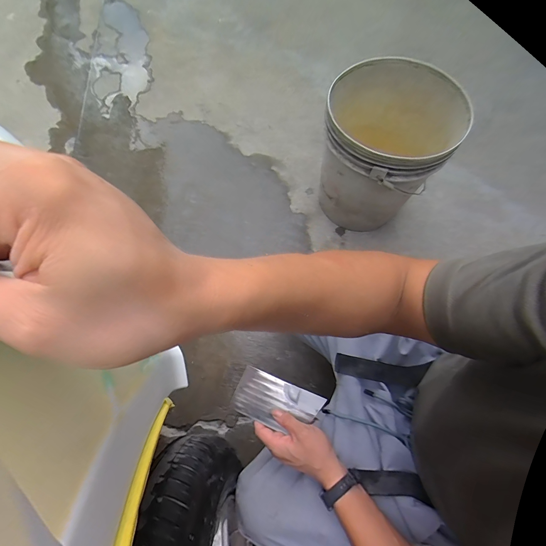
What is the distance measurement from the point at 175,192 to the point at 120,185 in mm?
209

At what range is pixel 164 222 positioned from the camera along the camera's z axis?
968mm

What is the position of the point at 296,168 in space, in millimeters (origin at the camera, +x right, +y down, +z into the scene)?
(80, -360, 1026)

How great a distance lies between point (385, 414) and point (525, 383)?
302 mm

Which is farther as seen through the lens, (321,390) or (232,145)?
(232,145)

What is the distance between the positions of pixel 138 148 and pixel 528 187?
4.480ft

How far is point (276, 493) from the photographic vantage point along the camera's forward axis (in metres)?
0.47

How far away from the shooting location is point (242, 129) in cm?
104.3

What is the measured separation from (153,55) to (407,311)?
145.2cm

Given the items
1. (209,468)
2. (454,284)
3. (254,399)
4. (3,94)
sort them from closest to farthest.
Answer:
(454,284), (209,468), (254,399), (3,94)

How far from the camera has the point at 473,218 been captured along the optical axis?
97.2cm

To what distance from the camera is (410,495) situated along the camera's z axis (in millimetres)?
428

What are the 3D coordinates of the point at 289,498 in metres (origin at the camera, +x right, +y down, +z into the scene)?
(0.025, 0.348, 0.458)

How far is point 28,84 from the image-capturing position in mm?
1145

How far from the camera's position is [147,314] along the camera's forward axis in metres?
0.12

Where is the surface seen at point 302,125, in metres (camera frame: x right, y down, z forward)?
(0.103, -0.521, 1.046)

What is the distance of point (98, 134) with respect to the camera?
1.07 meters

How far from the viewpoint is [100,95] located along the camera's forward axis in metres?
1.11

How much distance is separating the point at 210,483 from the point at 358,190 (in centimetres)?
66.4

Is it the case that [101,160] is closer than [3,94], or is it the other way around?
[101,160]

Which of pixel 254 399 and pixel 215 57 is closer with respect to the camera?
pixel 254 399

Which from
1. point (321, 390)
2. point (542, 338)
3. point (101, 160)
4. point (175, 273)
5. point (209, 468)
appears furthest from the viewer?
point (101, 160)

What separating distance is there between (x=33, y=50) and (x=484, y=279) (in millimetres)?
1708
